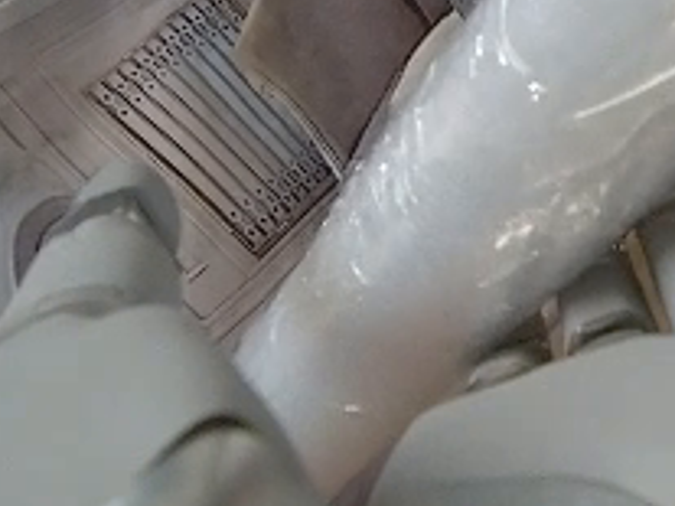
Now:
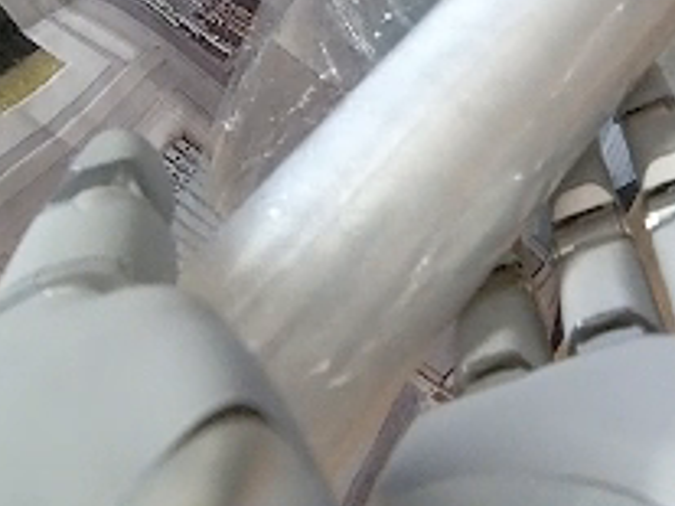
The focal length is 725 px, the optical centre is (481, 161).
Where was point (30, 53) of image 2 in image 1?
out of view
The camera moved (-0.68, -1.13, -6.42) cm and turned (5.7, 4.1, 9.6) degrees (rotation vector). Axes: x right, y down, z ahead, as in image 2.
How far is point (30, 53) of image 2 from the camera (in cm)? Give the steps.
In image 1: out of view, so can't triangulate
Depth ≈ 66.6 cm
